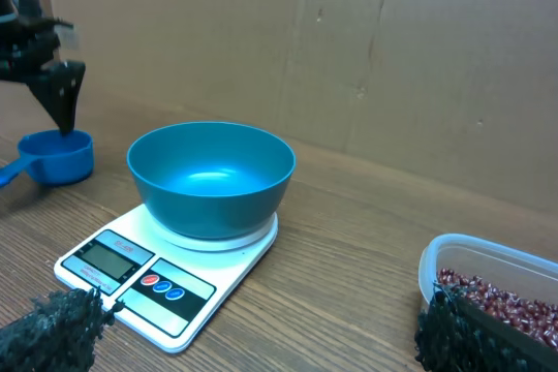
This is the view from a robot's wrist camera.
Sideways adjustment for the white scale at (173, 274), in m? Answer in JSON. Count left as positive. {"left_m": 0.085}
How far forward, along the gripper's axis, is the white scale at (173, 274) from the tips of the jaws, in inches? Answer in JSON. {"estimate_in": 6.7}
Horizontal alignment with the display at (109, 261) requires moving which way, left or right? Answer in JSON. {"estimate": "left"}
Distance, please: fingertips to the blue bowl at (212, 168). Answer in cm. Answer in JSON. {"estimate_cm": 33.6}
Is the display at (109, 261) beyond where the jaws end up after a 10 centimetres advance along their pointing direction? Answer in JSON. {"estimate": true}
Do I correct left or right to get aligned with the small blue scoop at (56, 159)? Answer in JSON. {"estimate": "left"}
